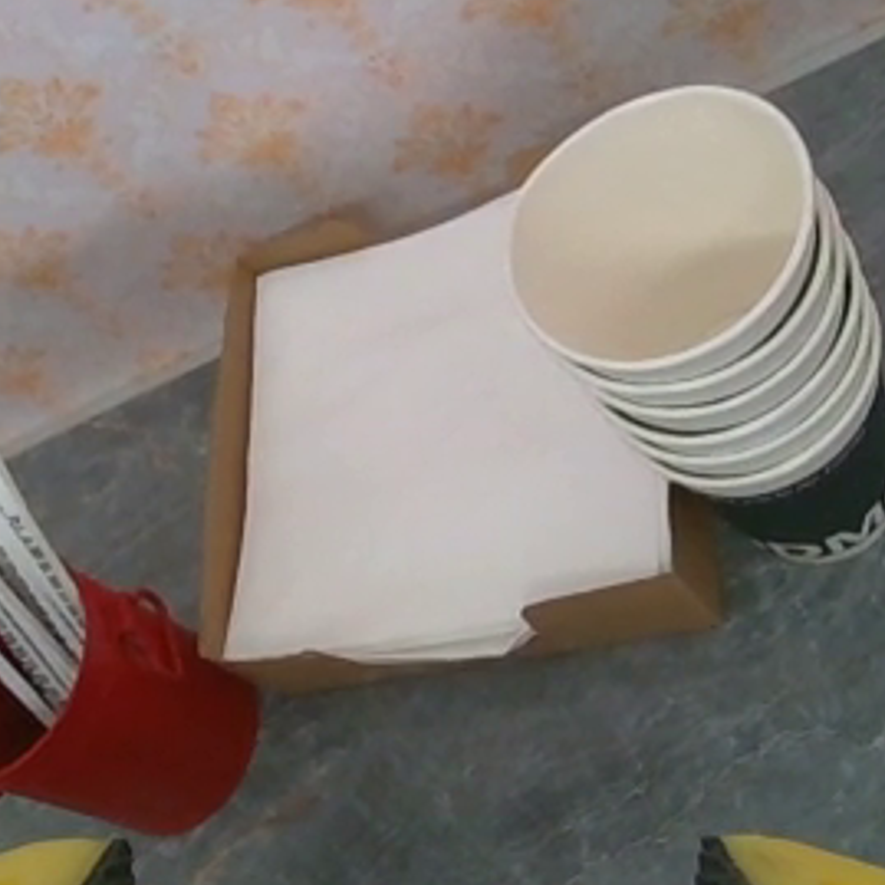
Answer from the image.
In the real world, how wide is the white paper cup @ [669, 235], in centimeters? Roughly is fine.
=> 8
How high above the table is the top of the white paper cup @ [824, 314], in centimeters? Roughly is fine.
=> 17
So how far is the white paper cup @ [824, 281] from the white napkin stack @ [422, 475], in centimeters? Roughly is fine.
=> 23
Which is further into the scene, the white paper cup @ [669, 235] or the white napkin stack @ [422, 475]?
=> white napkin stack
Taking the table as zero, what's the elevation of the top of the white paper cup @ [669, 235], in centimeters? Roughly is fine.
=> 19
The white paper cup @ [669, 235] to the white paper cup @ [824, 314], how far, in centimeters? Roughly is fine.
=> 5
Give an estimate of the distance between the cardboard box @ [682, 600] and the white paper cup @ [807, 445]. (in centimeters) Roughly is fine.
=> 10
